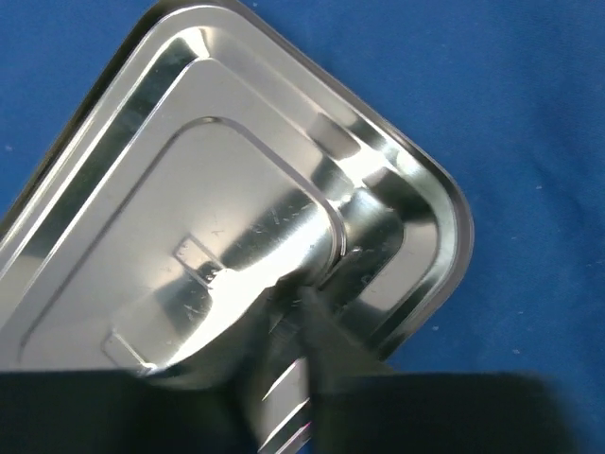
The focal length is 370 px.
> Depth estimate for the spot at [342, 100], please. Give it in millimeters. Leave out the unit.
139
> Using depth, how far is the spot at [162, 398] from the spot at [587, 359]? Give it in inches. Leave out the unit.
5.6
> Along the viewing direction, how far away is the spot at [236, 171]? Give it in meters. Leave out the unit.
0.153
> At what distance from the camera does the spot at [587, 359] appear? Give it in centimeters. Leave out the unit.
12.8
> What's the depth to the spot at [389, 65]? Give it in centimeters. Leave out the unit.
13.8
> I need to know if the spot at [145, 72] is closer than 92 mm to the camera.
No
